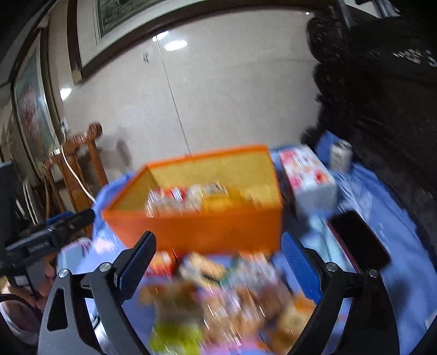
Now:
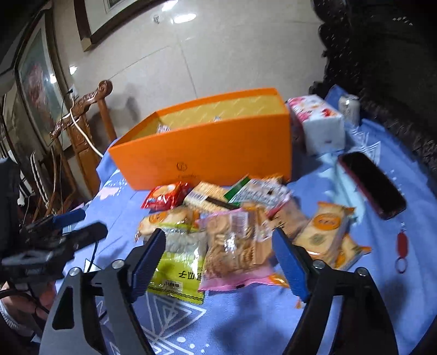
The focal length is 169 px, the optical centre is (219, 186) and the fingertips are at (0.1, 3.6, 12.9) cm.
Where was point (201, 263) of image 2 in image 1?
[199, 331]
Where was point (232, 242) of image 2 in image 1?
[225, 318]
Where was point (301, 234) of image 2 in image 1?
[283, 314]
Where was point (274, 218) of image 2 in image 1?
[261, 300]
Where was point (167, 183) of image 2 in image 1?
[161, 249]
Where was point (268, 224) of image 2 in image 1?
[255, 307]
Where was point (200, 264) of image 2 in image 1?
[198, 331]
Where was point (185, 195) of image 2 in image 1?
[181, 268]
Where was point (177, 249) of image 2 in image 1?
[177, 319]
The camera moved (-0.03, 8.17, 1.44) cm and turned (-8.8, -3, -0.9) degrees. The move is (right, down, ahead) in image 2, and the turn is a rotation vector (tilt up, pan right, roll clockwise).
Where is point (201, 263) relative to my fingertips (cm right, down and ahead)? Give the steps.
In image 1: (199, 331)
Lens distortion: too large to triangulate
Depth ≈ 18.1 cm
Right of the camera ≈ -2.1 cm
Down from the camera ≈ 9.0 cm
From the fingertips = (right, down, depth) - fingertips = (-2.1, 9.0, 18.1) - (0.1, 3.6, 12.9) = (-2.2, 5.4, 5.2) cm
Between the fingers? no
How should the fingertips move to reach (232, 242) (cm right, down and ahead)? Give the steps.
In image 1: (225, 318)
Lens distortion: too large to triangulate
Depth ≈ 17.3 cm
Right of the camera ≈ 1.4 cm
Down from the camera ≈ 6.0 cm
From the fingertips = (right, down, depth) - fingertips = (1.4, 6.0, 17.3) - (0.1, 3.6, 12.9) = (1.3, 2.4, 4.4) cm
Between the fingers? no
